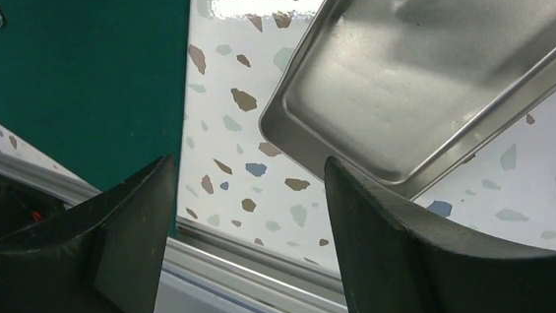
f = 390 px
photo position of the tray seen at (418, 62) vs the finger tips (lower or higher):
higher
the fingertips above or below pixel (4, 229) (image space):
above
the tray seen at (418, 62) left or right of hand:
right
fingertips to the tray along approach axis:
0.055 m
